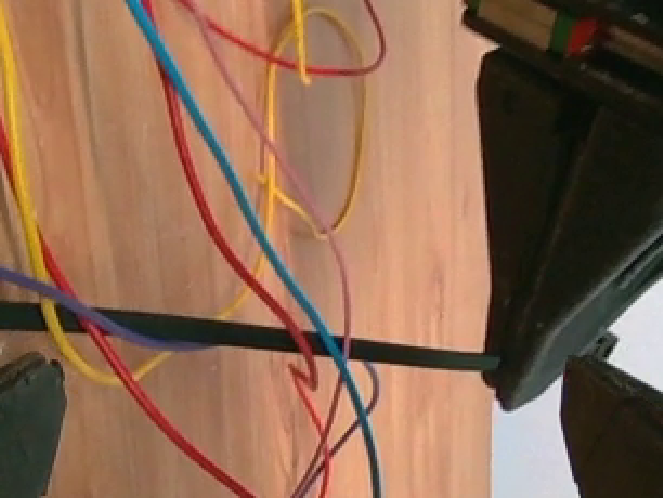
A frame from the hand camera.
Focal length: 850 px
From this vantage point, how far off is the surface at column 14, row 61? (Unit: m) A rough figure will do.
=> roughly 0.15 metres
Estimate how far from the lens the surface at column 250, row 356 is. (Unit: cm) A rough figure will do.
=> roughly 24 centimetres
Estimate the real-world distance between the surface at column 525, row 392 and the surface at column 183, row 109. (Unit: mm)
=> roughly 105 millimetres
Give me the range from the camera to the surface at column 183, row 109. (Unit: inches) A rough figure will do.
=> roughly 8 inches
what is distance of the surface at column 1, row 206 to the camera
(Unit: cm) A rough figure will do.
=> roughly 15 centimetres
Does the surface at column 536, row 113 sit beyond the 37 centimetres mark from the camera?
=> nope
